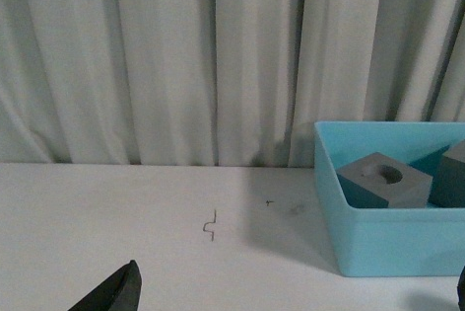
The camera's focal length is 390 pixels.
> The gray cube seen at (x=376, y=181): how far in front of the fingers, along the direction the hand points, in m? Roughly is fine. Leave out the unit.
0.37
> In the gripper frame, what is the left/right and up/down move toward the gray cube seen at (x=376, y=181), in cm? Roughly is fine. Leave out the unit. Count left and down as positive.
(-15, 18)
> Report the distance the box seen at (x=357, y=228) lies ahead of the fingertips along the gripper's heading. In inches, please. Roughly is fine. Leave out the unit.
10
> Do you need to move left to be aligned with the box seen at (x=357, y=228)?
nope
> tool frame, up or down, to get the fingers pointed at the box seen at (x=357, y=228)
down
